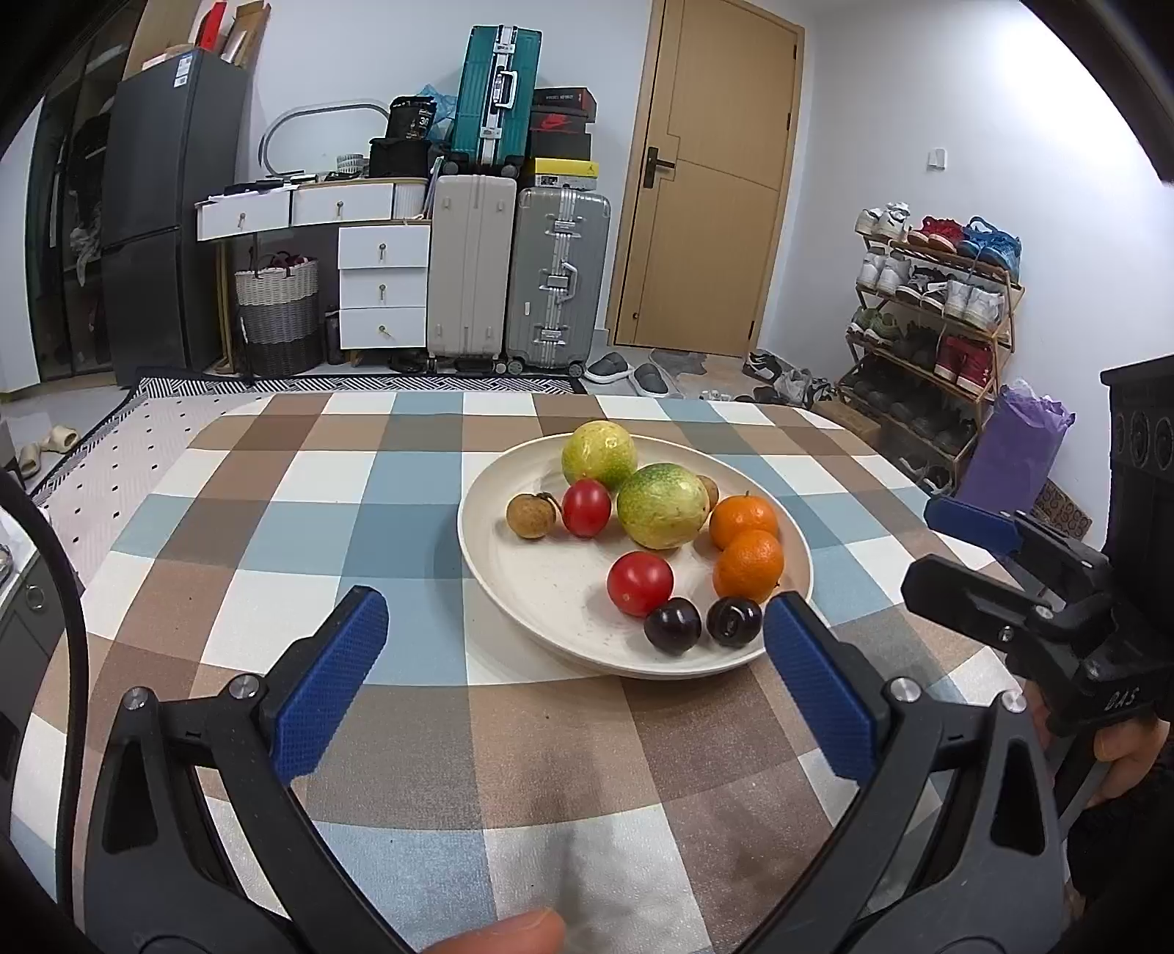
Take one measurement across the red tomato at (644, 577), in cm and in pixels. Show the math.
Real size ≈ 3.5 cm
Edge pixels: (612, 600), (667, 563)
Size in the image = √((667 - 612)² + (600 - 563)²) = 66 px
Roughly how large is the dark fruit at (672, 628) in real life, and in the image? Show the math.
Real size ≈ 2.7 cm
Edge pixels: (650, 642), (698, 612)
Size in the image = √((698 - 650)² + (642 - 612)²) = 57 px
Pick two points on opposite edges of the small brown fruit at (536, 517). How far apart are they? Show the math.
Real size ≈ 2.9 cm
Edge pixels: (506, 514), (554, 519)
Size in the image = √((554 - 506)² + (519 - 514)²) = 48 px
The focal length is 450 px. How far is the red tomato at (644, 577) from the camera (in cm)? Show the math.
Distance = focal length × real size / size in the image = 450 × 3.5 / 66 = 23.9 cm
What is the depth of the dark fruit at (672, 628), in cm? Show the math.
Distance = focal length × real size / size in the image = 450 × 2.7 / 57 = 21.3 cm
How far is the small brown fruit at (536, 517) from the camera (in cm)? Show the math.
Distance = focal length × real size / size in the image = 450 × 2.9 / 48 = 27.2 cm
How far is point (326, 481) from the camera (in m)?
0.308
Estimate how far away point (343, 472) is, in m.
0.321
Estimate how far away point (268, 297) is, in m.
1.465
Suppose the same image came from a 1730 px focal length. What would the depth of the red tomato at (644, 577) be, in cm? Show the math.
Distance = focal length × real size / size in the image = 1730 × 3.5 / 66 = 91.7 cm
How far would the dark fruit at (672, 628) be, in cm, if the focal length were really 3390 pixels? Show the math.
Distance = focal length × real size / size in the image = 3390 × 2.7 / 57 = 160.6 cm
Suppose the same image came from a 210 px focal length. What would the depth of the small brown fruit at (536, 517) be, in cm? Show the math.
Distance = focal length × real size / size in the image = 210 × 2.9 / 48 = 12.7 cm
